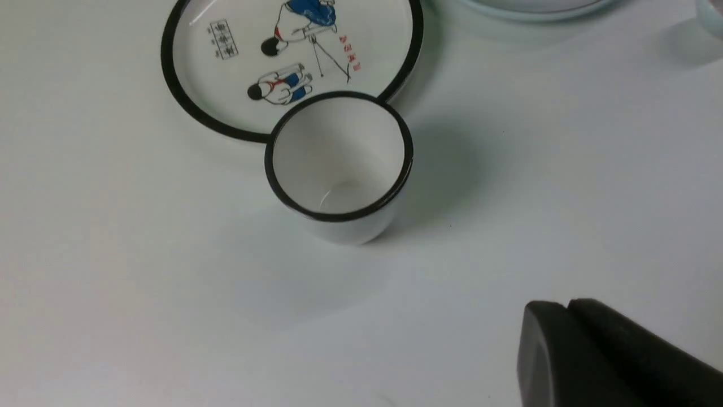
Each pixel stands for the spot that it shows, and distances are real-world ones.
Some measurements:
The vector from the spot at 247,204 to the spot at 524,42 has a length of 23.3 centimeters.
The vector from the spot at 379,52 to the spot at 279,295 has a length of 19.0 centimeters.
The vector from the spot at 260,290 to the spot at 38,291 has a length of 14.3 centimeters.
Between the spot at 524,42 and the spot at 260,290, the one that lies farther from the camera is the spot at 524,42.
The distance between the lens and the spot at 247,204 is 34.0 centimeters.
In this image, the depth of the spot at 38,291 is roughly 32.5 centimeters.
